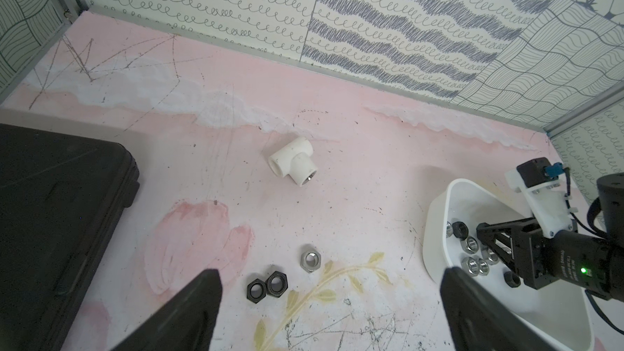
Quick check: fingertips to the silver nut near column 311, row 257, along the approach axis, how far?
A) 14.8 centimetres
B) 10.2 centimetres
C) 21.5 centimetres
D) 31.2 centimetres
A) 14.8 centimetres
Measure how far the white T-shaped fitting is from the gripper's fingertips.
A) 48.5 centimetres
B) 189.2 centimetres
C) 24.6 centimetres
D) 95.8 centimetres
C) 24.6 centimetres
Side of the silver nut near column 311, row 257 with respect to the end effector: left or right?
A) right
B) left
B) left
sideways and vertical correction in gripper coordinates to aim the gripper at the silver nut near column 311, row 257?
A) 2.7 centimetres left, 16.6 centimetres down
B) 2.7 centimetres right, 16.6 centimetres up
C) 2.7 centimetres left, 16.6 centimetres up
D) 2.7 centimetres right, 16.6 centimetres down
A) 2.7 centimetres left, 16.6 centimetres down
